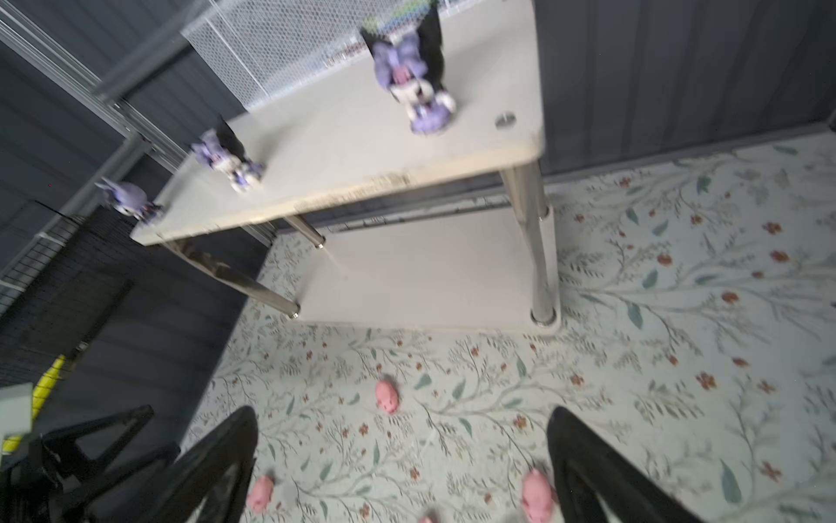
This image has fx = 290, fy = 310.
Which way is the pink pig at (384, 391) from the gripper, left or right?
left
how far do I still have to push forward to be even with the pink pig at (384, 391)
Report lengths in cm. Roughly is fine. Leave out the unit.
27
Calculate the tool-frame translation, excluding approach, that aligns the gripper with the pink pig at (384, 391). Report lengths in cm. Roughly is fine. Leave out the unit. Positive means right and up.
(-3, -31)
